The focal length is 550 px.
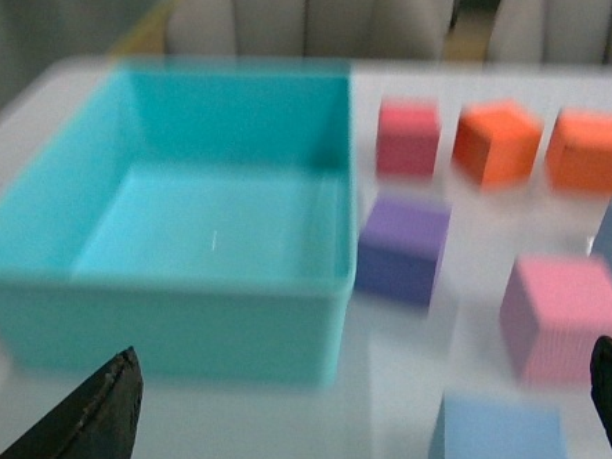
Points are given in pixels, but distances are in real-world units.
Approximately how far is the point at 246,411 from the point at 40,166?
23.7cm

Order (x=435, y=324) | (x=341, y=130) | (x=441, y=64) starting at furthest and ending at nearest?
(x=441, y=64)
(x=341, y=130)
(x=435, y=324)

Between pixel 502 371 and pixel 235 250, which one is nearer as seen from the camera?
pixel 502 371

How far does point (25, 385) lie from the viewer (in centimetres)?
37.3

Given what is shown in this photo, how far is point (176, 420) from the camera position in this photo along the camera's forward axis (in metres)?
0.35

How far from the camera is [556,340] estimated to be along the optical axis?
0.34 meters

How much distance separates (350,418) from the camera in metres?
0.35

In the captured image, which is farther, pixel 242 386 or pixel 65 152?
pixel 65 152

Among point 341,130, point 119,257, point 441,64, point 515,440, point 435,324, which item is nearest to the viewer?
point 515,440

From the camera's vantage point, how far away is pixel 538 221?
51.7 cm

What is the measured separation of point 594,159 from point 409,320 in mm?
261

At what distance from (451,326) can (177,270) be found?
0.741ft

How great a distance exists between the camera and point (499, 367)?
1.258ft

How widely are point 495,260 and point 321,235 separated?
152mm

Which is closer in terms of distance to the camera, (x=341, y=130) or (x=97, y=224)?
(x=97, y=224)

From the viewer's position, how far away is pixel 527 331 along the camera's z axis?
0.36 metres

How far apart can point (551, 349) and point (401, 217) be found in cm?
13.5

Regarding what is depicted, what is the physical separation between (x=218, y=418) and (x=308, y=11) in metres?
0.83

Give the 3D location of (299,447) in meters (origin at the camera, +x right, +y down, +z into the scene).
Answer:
(-0.004, 0.133, 0.337)

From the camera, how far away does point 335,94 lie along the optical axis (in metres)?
0.56

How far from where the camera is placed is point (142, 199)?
546 millimetres

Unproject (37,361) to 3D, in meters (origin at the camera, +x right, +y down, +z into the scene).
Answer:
(-0.176, 0.087, 0.358)

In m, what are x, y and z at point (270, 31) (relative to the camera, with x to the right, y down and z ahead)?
(-0.066, -0.364, 1.008)
